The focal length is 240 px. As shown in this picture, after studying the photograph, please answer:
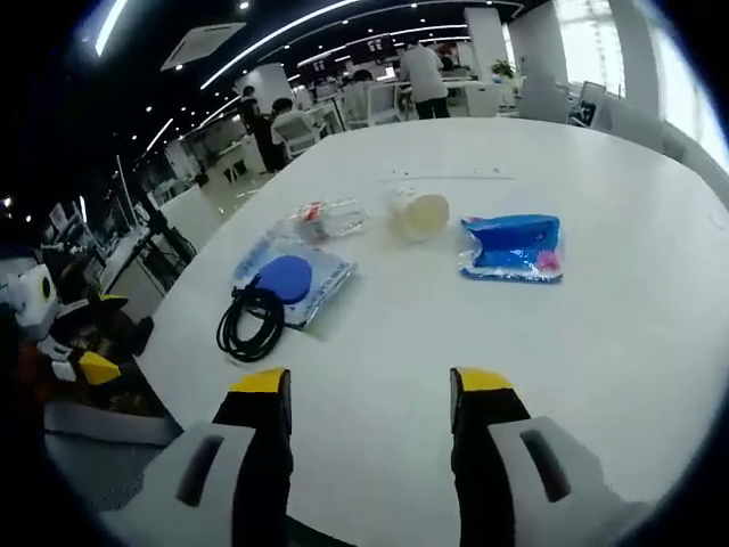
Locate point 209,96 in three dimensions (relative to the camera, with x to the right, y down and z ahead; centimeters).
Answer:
(-380.0, -411.0, 366.2)

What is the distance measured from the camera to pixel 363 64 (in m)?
2.273

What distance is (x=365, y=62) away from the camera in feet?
7.351

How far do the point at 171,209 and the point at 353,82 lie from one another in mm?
2131

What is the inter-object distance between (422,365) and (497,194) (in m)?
0.319

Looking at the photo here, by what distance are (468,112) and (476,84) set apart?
392 millimetres

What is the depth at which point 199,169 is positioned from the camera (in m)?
4.379

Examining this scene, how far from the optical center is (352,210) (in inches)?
14.57

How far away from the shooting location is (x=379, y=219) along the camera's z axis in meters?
0.391

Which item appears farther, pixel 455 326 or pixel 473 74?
pixel 473 74

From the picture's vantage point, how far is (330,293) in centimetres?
27.8

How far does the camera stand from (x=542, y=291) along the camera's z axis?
0.708 ft

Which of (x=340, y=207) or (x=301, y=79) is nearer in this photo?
(x=340, y=207)

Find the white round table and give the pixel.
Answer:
[638,343]

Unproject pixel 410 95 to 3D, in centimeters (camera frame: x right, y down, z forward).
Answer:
(47.0, -192.2, 213.8)

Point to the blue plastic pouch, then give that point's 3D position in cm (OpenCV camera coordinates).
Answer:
[512, 245], at (17.4, -2.8, 25.3)

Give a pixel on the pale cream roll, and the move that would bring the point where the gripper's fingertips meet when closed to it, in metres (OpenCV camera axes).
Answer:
(419, 214), offset (0.056, -0.125, 0.176)

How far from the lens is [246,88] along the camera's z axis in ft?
8.031

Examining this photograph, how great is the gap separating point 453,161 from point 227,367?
1.925ft

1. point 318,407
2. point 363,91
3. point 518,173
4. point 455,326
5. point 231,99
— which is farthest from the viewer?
point 231,99
